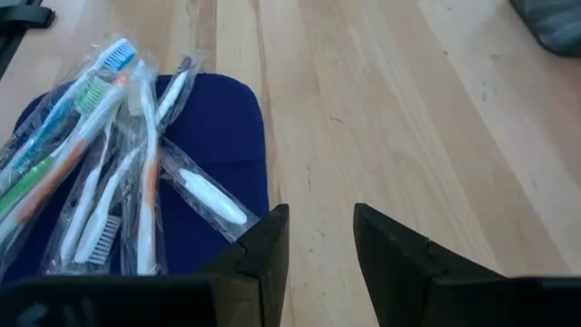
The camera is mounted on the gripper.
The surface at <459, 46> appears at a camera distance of 0.311 m.
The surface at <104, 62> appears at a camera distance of 0.229 m.
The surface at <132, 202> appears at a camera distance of 0.189 m.
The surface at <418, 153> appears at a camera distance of 0.237 m.
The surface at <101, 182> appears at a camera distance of 0.192 m.
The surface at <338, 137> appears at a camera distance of 0.242 m.
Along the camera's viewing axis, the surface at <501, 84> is 0.285 m out.
